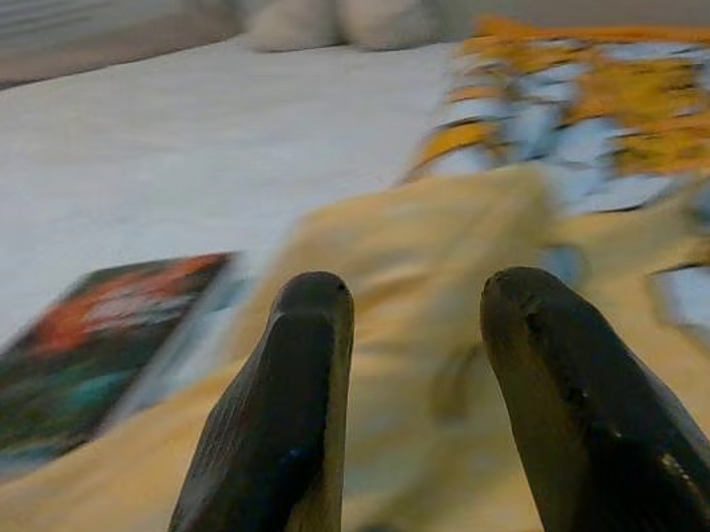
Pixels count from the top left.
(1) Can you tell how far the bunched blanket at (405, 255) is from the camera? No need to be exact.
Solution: Somewhere near 21 centimeters.
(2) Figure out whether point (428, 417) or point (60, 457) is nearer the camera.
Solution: Closer: point (428, 417)
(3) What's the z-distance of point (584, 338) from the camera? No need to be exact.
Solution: Roughly 7 centimeters from the viewpoint.
